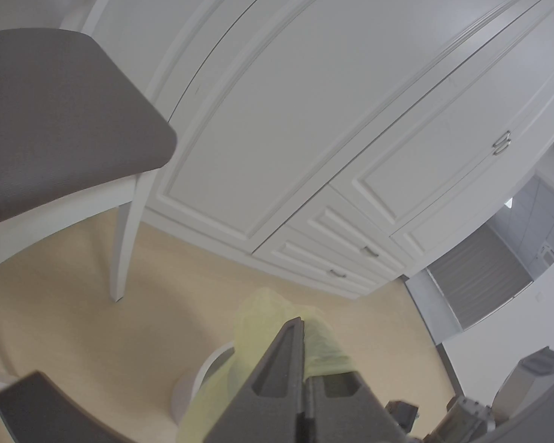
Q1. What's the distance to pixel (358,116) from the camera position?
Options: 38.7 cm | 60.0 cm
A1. 38.7 cm

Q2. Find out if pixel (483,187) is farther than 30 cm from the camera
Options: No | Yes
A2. Yes

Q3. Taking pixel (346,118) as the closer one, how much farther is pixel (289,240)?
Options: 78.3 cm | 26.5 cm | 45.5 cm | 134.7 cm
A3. 26.5 cm

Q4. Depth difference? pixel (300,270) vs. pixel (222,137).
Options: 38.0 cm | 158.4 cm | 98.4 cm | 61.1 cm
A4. 38.0 cm

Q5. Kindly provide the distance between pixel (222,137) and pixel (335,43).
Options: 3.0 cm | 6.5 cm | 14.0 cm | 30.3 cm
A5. 30.3 cm

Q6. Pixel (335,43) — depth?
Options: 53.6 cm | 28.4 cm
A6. 28.4 cm

